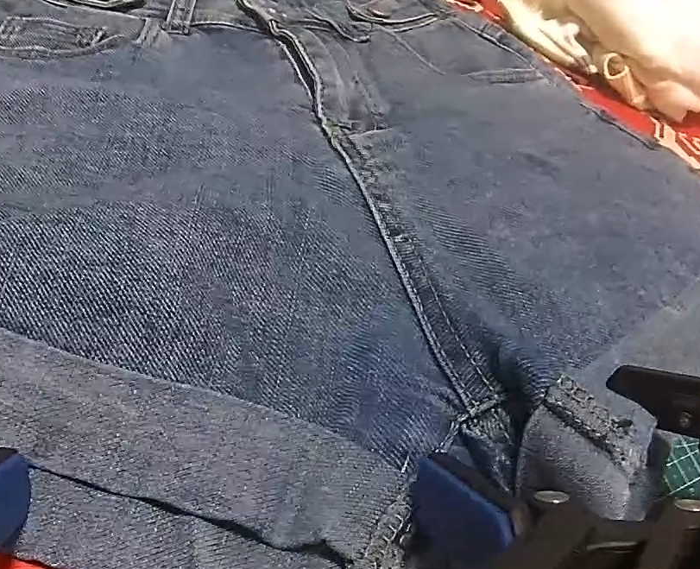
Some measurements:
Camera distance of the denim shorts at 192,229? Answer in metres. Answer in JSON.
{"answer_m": 0.206}
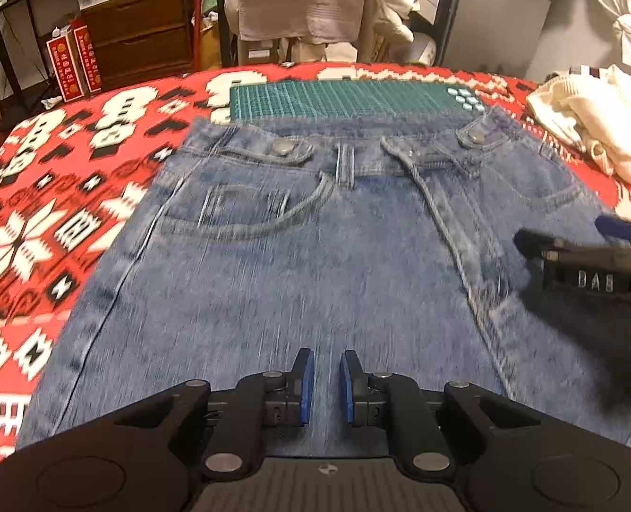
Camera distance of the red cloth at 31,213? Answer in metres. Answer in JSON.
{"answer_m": 0.234}
